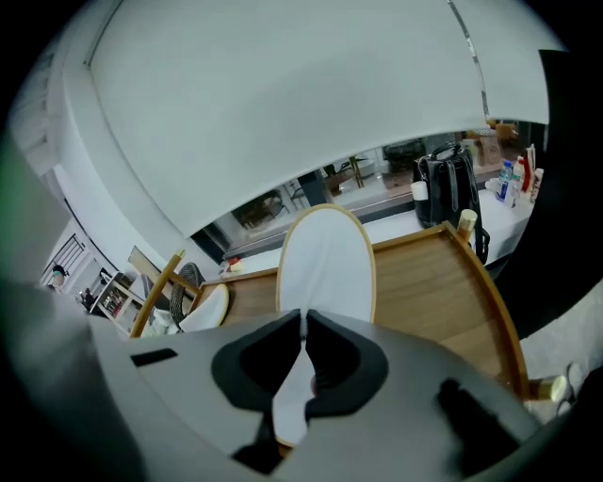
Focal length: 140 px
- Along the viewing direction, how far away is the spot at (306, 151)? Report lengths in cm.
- About 44.8 cm
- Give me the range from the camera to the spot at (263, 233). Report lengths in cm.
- About 107.5 cm
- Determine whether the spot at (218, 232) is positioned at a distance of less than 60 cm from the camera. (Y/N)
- N
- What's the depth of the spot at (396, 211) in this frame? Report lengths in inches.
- About 25.5 in
